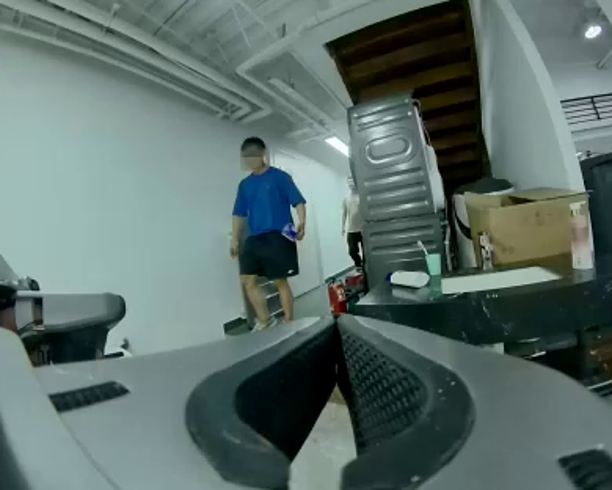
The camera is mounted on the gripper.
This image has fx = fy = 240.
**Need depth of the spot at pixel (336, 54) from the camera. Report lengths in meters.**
1.706 m

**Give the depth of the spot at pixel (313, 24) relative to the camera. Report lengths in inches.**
51.7 in

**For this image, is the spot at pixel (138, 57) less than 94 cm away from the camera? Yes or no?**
no

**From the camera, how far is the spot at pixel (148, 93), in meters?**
1.694 m

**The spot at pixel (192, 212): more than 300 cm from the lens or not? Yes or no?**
no

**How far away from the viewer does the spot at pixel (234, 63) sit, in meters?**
1.971 m

